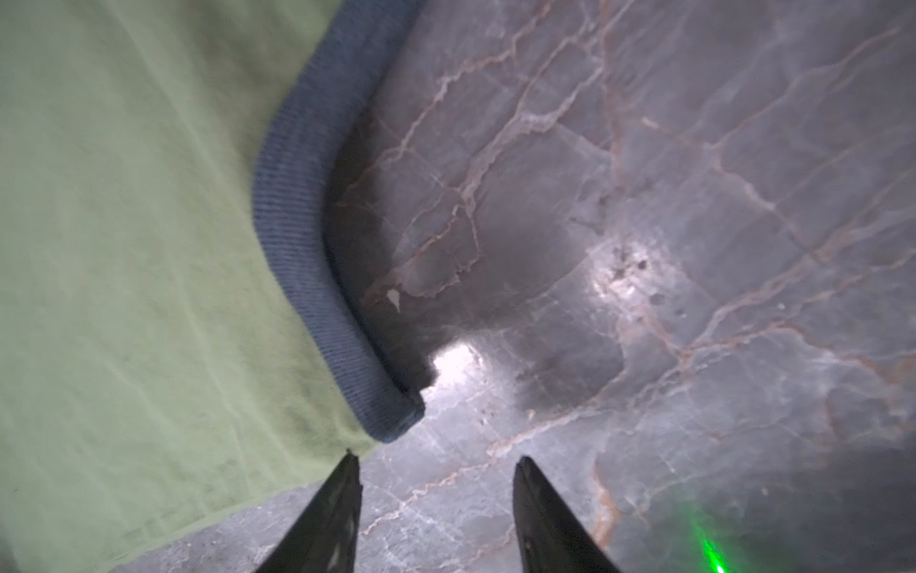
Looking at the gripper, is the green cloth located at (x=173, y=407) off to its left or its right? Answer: Left.
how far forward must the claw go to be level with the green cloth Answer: About 0.047 metres.
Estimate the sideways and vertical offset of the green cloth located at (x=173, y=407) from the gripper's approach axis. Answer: Left: 0.119 metres, down: 0.024 metres.
